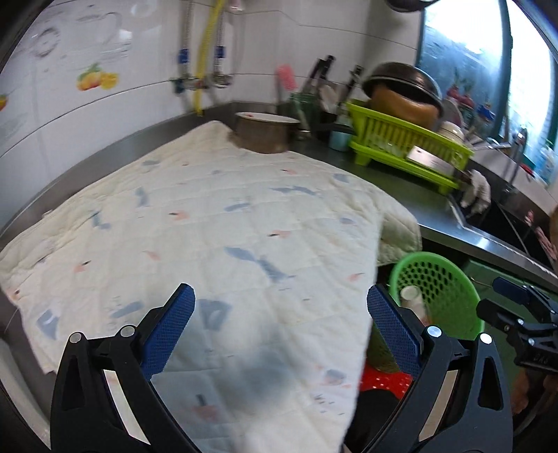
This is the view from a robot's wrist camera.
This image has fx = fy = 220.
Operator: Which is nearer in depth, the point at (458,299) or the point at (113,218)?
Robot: The point at (113,218)
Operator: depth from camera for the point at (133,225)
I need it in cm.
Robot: 30.9 cm
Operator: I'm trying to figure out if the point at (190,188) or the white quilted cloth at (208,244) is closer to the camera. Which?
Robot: The white quilted cloth at (208,244)
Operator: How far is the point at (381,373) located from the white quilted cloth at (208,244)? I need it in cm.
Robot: 52.4 cm
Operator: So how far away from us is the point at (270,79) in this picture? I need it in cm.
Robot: 60.0 cm
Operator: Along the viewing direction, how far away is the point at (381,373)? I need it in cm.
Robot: 41.5 cm
